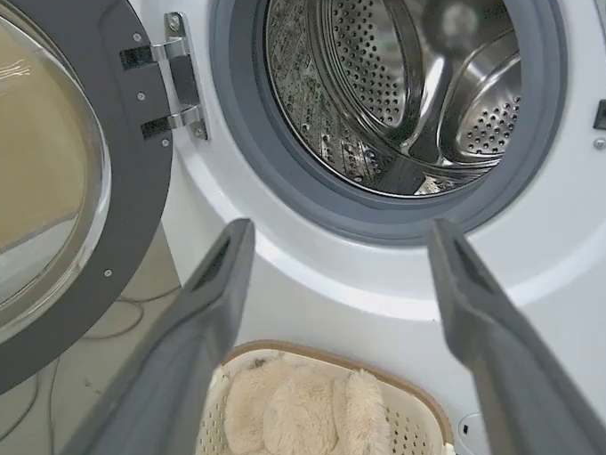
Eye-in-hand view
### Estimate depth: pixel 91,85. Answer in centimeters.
The depth is 40.8cm.

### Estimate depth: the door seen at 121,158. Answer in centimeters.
The depth is 45.6cm.

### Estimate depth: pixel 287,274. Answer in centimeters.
The depth is 54.5cm.

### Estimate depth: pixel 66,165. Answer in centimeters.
The depth is 42.9cm.

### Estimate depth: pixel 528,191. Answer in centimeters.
The depth is 35.0cm.

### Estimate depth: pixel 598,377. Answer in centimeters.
The depth is 38.2cm.

